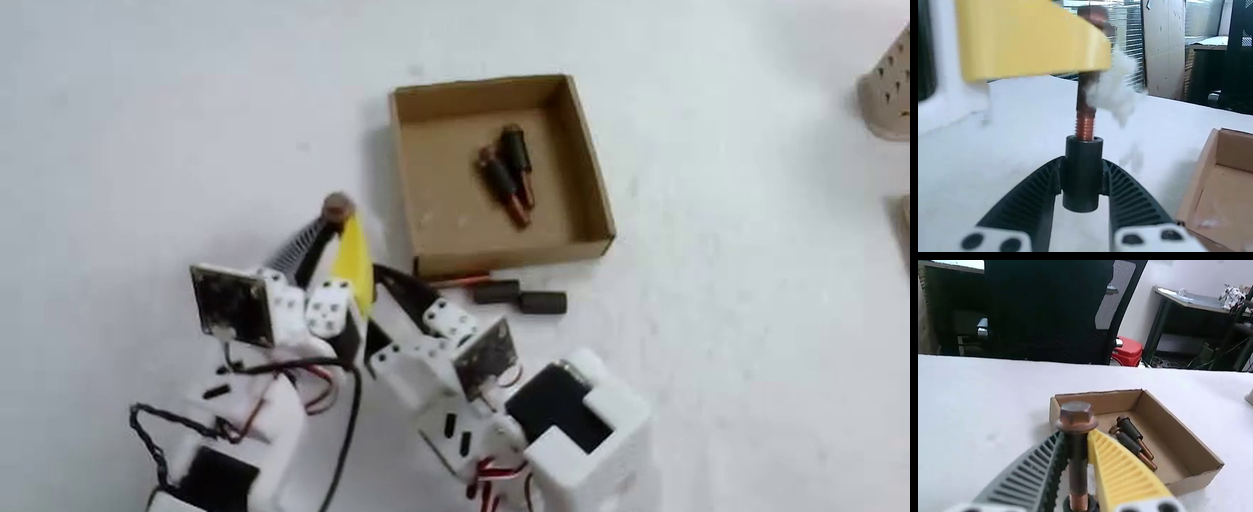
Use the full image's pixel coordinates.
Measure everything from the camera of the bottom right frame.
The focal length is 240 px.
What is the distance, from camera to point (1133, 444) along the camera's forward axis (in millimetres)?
287

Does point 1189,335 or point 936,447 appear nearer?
point 936,447

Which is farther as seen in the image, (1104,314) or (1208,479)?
(1104,314)

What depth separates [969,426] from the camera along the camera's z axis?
298mm

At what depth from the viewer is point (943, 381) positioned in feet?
1.218

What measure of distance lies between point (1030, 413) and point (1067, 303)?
0.468 meters

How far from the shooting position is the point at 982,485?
23.4 centimetres

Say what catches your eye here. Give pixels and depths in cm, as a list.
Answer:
- box (1190, 462): 29.0 cm
- copper bolt (1076, 418): 11.0 cm

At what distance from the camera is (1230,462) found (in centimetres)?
32.1

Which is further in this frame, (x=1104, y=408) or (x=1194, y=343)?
(x=1194, y=343)

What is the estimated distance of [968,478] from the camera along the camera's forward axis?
237 mm

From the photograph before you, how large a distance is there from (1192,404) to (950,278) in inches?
53.05

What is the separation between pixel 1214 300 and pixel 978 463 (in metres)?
1.988

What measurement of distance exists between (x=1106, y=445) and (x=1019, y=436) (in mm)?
218

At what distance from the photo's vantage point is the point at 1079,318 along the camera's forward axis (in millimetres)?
747

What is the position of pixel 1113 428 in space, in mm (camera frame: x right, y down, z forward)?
(36, 53, 305)

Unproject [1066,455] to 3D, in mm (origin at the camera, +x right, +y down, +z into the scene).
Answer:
(-10, 34, 117)

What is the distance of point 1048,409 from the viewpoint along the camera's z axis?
0.353m
